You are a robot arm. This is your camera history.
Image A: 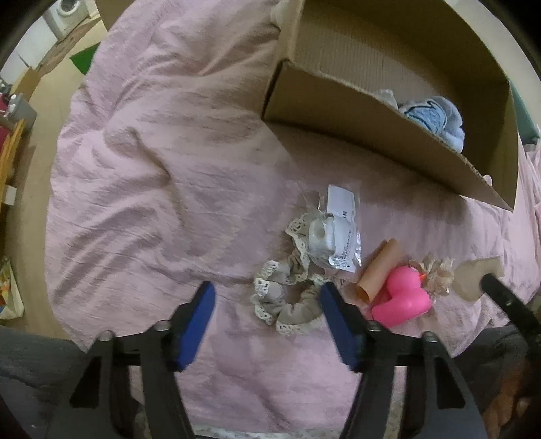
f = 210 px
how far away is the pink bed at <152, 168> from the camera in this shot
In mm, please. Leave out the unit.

125

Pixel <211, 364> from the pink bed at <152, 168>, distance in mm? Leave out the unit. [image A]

135

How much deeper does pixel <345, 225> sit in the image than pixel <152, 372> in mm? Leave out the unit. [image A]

79

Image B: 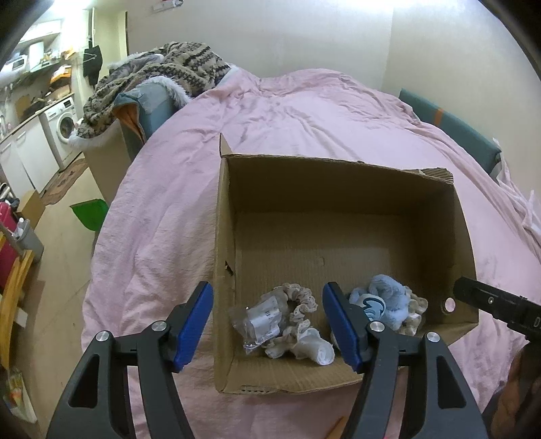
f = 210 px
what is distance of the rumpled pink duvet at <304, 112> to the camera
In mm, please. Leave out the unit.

822

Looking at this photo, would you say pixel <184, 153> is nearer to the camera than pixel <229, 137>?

Yes

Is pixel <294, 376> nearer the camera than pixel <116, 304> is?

Yes

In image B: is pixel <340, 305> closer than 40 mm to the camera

No

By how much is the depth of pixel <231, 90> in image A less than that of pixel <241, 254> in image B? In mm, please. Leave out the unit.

105

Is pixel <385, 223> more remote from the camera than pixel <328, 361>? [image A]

Yes

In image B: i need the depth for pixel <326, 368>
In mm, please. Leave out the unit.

145

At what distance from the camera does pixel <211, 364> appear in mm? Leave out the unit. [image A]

108

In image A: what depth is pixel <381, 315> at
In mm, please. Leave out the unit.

123

